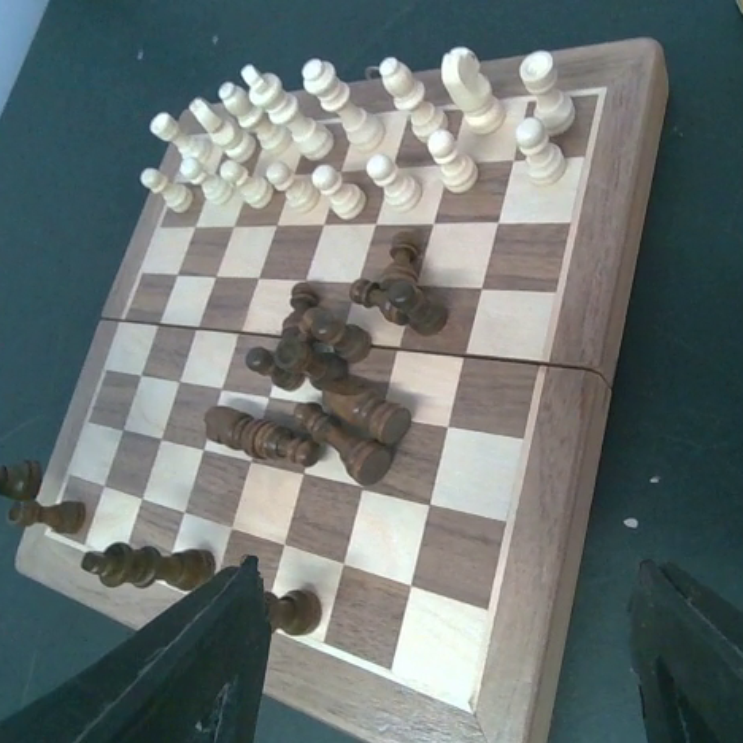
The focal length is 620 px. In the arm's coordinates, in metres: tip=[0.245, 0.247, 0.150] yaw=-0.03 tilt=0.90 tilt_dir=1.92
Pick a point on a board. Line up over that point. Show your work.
Board: at (442, 567)
Going straight down, the gripper lands at: (618, 609)
Error right in the picture ≈ -0.055 m
Error up in the picture ≈ 0.014 m
Picture right, in the arm's axes = (cos(yaw), sin(yaw)) = (cos(-0.03), sin(-0.03)) = (1.000, -0.030)
Picture up, in the arm's axes = (-sin(yaw), cos(yaw)) = (0.030, 1.000)
Move = error right × picture right + error up × picture up = -0.055 × (1.000, -0.030) + 0.014 × (0.030, 1.000) = (-0.055, 0.016) m
New position = tip + move = (0.245, 0.247) + (-0.055, 0.016) = (0.190, 0.263) m
Length of the move = √((-0.055)² + 0.016²) = 0.057 m
Already lined up (within 0.02 m)? 0.057 ≥ 0.02, so no
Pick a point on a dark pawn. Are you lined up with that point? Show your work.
Dark pawn: at (364, 456)
Going straight down, the gripper lands at: (618, 609)
Error right in the picture ≈ -0.080 m
Error up in the picture ≈ 0.055 m
Picture right, in the arm's axes = (cos(yaw), sin(yaw)) = (cos(-0.03), sin(-0.03)) = (1.000, -0.030)
Picture up, in the arm's axes = (-sin(yaw), cos(yaw)) = (0.030, 1.000)
Move = error right × picture right + error up × picture up = -0.080 × (1.000, -0.030) + 0.055 × (0.030, 1.000) = (-0.078, 0.057) m
New position = tip + move = (0.245, 0.247) + (-0.078, 0.057) = (0.167, 0.304) m
Length of the move = √((-0.078)² + 0.057²) = 0.097 m
Lined up (within 0.02 m)? 0.097 ≥ 0.02, so no
